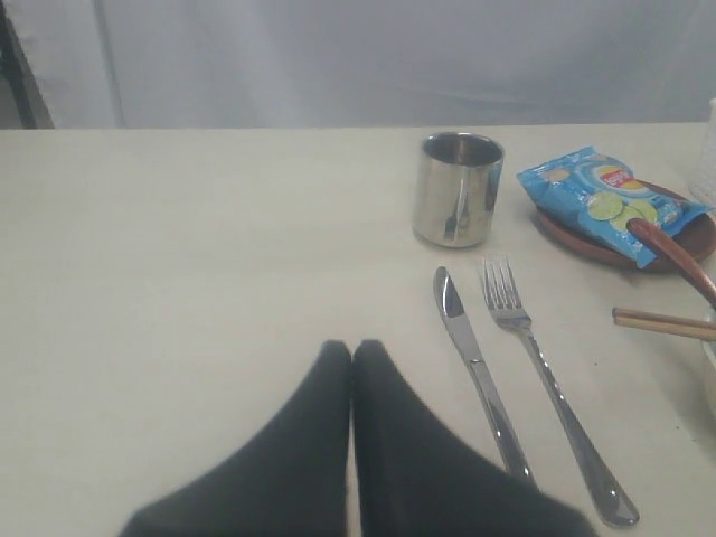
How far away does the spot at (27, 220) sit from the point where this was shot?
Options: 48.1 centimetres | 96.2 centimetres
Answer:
48.1 centimetres
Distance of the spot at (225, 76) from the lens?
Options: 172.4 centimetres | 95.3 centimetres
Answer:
95.3 centimetres
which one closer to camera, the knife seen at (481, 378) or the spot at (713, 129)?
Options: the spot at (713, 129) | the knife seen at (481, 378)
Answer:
the knife seen at (481, 378)
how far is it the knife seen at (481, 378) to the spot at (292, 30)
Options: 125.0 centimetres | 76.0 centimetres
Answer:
76.0 centimetres
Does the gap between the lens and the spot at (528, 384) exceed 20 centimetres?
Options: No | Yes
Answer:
Yes
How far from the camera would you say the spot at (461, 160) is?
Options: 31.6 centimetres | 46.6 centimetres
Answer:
46.6 centimetres
